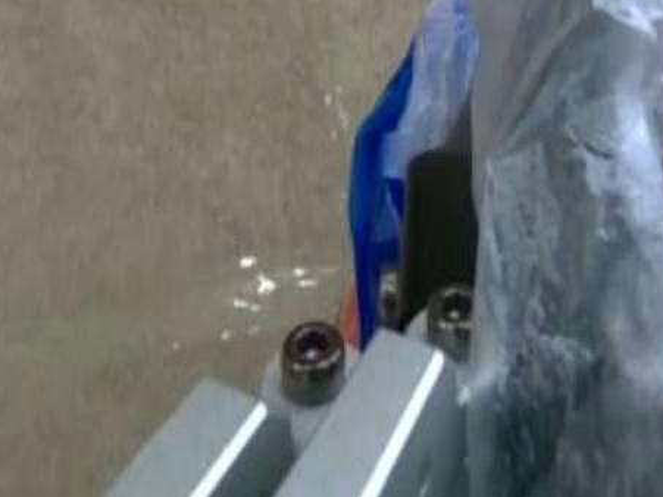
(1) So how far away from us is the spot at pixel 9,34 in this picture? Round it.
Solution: 50 cm
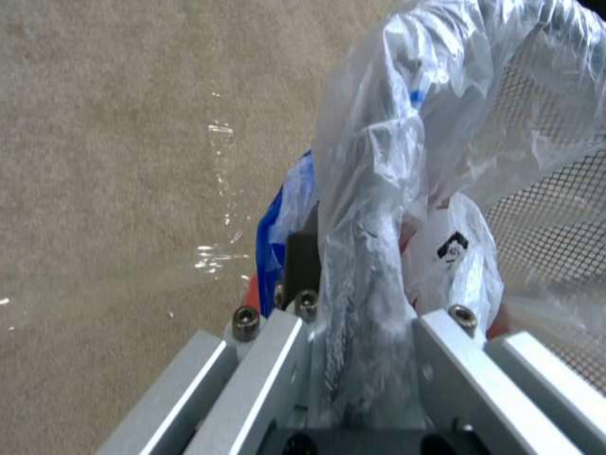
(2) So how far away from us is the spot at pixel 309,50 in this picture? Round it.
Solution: 71 cm
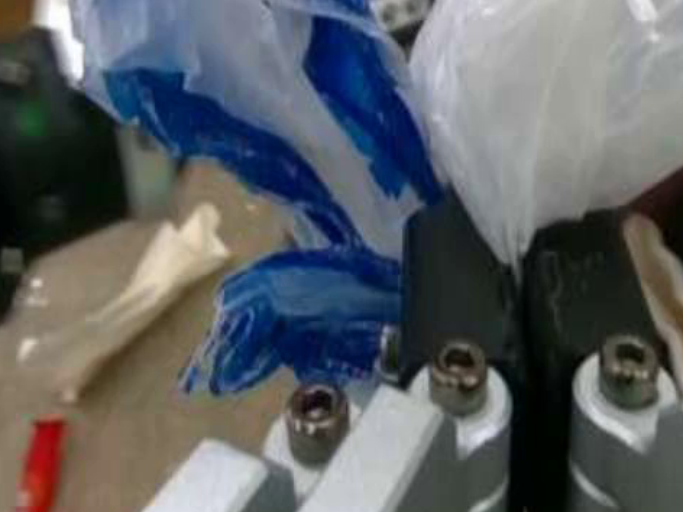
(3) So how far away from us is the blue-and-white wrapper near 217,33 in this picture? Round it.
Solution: 12 cm
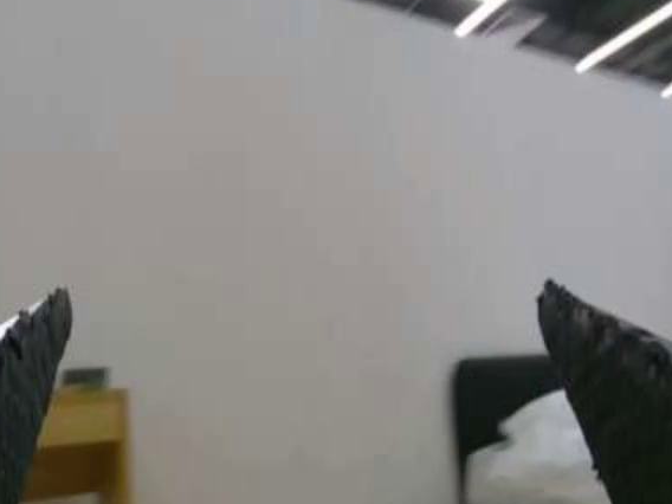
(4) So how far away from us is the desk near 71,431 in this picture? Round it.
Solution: 143 cm
